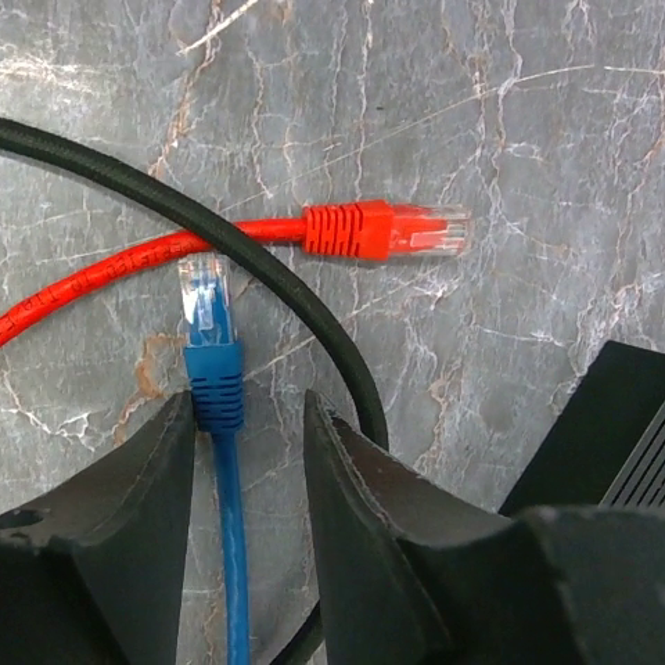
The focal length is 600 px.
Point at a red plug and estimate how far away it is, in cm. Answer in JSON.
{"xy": [369, 229], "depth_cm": 14.7}
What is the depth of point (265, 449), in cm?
16.2
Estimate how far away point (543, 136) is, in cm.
16.8
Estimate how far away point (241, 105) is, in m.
0.146
